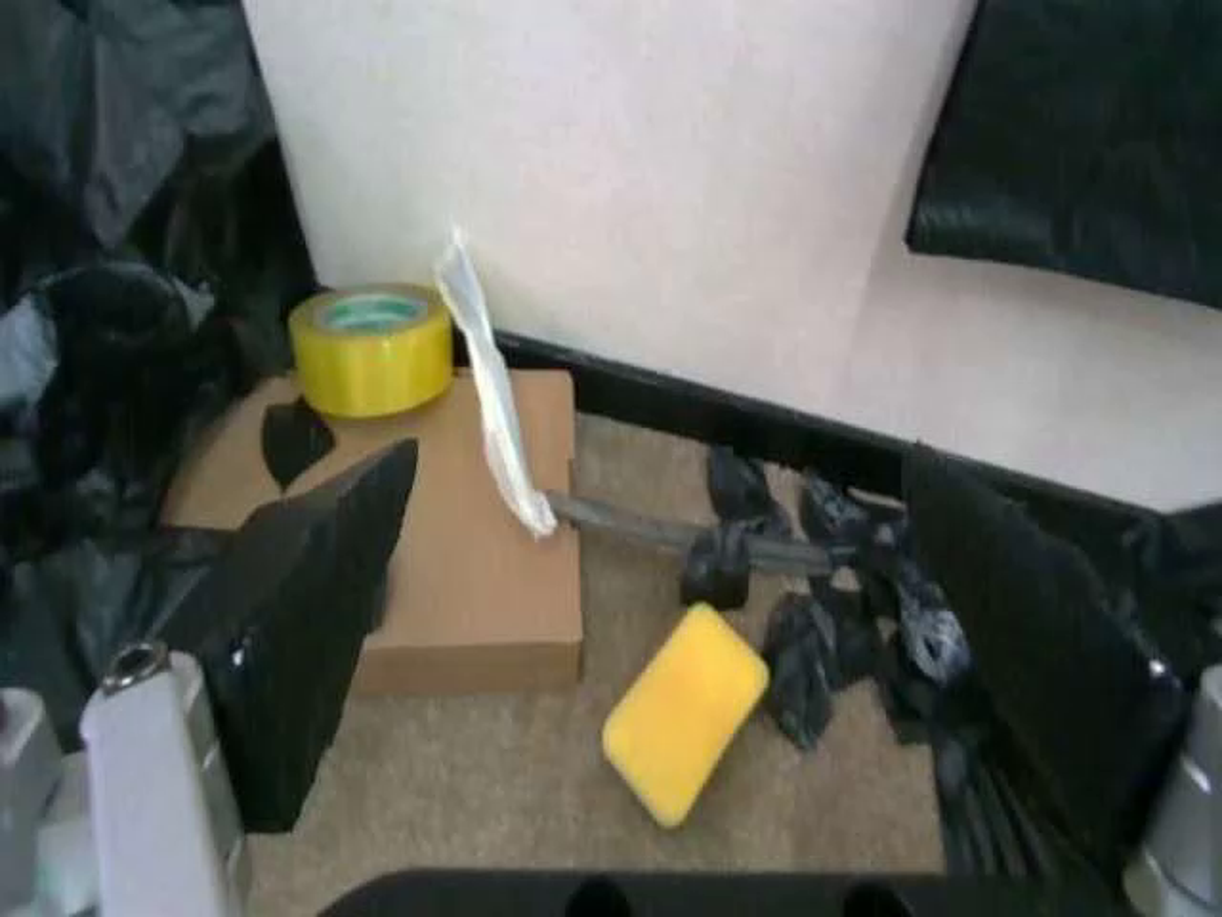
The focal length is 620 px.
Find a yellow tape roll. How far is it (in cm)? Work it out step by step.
Position in the image: (371, 344)
Endpoints: (296, 362), (449, 340)
Apparent span = sqrt((449 - 296)^2 + (362 - 340)^2) = 155 px
Real span: about 11.2 cm
Depth = focal length * real span / apparent span = 620 * 11.2 / 155 = 44.8 cm
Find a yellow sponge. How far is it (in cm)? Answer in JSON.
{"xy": [669, 734], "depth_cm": 41.8}
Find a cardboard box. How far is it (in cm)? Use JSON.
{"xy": [482, 597], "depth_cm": 42.5}
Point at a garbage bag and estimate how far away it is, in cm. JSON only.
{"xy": [1075, 148], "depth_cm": 33.5}
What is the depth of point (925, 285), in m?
0.44
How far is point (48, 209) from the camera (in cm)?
35.5
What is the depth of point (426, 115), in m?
0.45
